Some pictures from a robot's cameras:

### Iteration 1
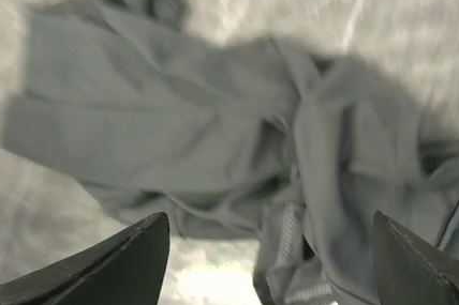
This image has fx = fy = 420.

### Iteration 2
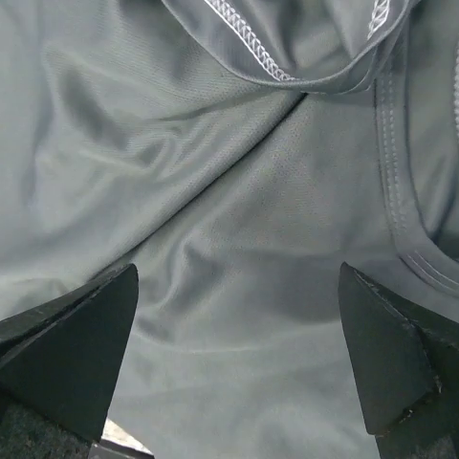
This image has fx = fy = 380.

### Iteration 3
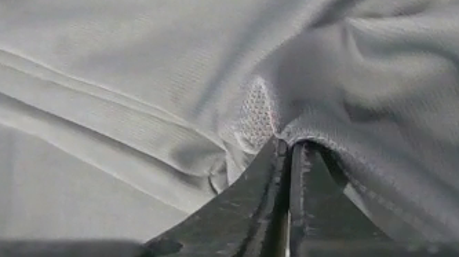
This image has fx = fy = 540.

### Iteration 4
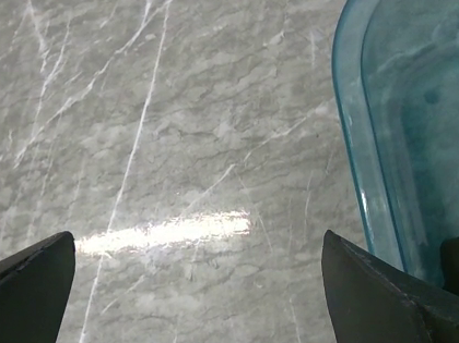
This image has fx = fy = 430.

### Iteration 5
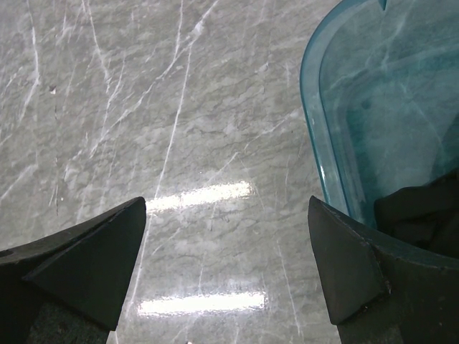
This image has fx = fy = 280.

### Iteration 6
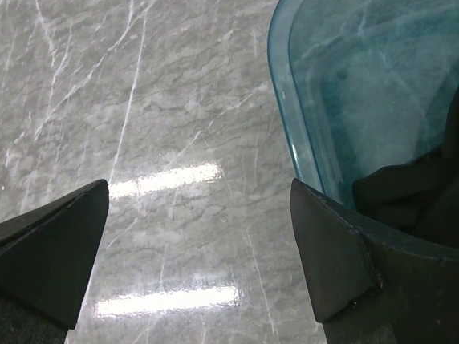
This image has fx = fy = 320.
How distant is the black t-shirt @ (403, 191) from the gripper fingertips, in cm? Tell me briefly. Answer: The fingertips are 14.2cm from the black t-shirt @ (403, 191).
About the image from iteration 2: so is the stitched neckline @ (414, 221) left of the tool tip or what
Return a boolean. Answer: False
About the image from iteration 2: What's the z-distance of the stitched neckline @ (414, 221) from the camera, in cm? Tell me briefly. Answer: The depth is 17.1cm.
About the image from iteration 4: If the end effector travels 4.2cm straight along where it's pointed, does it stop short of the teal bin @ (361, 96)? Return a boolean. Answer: True
